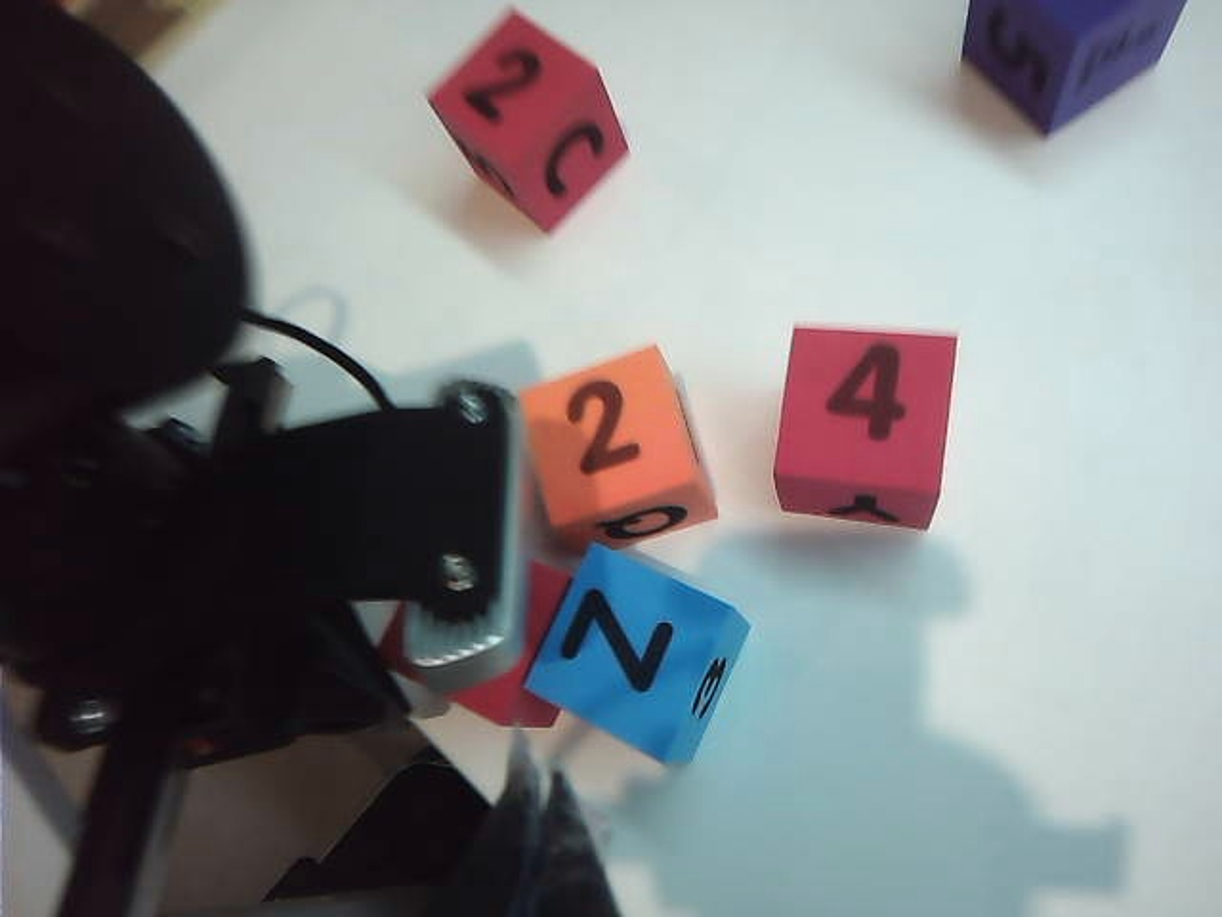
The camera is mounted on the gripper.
Prompt: After the wrist spins the camera half a turn around its viewing axis, where would the orange block seen at 621,476 be relative to the purple cube seen at 1054,56: left or right? Format: JSON
Response: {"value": "right"}

Prompt: If the gripper were directly over the blue block seen at 638,654 but should be over the purple cube seen at 1054,56, which way should it shift to correct the error, left or right? Format: JSON
Response: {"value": "right"}

Prompt: If y grows downward from the top of the photo, does the blue block seen at 638,654 have a smaller y than the purple cube seen at 1054,56? Format: JSON
Response: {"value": "no"}

